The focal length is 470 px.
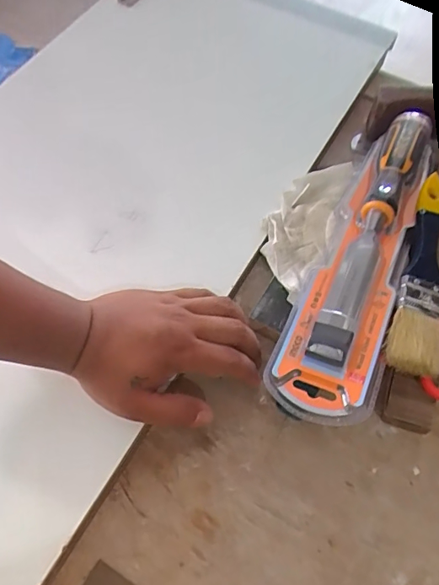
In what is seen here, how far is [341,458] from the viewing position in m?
0.37

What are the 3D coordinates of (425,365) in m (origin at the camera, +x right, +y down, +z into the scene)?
(0.149, 0.053, 0.343)

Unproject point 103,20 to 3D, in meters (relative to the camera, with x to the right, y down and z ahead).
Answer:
(-0.148, -0.345, 0.601)

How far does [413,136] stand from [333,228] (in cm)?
12.0

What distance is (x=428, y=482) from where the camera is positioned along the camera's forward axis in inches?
14.25

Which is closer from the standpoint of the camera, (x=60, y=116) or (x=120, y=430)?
(x=120, y=430)

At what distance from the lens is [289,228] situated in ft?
1.41

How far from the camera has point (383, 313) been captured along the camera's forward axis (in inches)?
14.30

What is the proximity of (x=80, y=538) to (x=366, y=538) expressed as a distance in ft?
0.68

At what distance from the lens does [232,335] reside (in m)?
0.36

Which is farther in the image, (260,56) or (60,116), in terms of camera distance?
(260,56)

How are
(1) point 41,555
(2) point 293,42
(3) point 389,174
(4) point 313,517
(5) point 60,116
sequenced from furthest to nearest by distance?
(2) point 293,42 > (5) point 60,116 > (3) point 389,174 > (4) point 313,517 > (1) point 41,555

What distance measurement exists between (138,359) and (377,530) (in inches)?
8.39

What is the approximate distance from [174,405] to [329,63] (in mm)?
664

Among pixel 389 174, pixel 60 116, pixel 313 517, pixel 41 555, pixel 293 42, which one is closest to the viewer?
pixel 41 555

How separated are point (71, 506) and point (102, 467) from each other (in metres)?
0.03

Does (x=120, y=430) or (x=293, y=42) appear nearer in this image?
(x=120, y=430)

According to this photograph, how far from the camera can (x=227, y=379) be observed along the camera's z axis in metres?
0.39

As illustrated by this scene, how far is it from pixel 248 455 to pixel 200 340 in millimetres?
102

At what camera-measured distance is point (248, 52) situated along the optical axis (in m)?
0.76

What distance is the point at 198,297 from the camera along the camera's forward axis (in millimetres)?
371

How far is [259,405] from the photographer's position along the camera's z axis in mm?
386

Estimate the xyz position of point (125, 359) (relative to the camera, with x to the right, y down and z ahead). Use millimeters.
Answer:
(-65, 46, 329)
